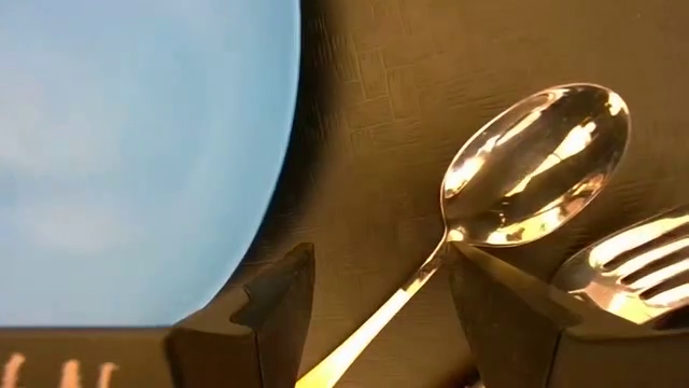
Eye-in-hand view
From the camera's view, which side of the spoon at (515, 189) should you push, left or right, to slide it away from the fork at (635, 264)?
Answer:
right
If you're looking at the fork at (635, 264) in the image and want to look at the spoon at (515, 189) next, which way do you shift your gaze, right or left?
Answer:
left
